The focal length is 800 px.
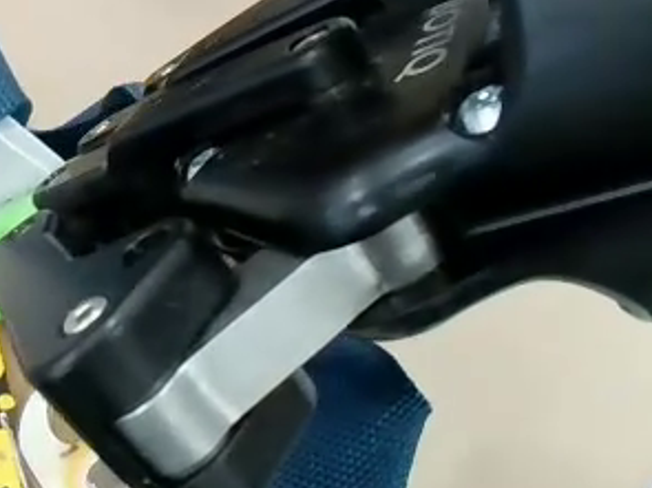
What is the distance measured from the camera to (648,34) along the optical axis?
74 millimetres

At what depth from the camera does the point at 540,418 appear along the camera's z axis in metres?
0.58

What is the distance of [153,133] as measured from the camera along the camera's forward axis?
0.12 metres

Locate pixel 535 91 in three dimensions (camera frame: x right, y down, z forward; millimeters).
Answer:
(22, -16, 81)

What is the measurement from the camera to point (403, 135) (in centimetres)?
8.8

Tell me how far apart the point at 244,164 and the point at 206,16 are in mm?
414

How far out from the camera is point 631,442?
63.6 centimetres

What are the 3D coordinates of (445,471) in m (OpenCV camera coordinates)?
(0.082, 0.151, 0.522)

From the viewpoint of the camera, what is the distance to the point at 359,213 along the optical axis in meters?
0.09

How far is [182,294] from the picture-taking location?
93 millimetres

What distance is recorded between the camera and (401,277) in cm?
9.3

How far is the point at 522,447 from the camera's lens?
565 millimetres

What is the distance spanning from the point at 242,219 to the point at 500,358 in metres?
0.49

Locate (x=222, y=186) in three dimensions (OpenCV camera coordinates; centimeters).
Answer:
(-1.4, -0.8, 10.5)
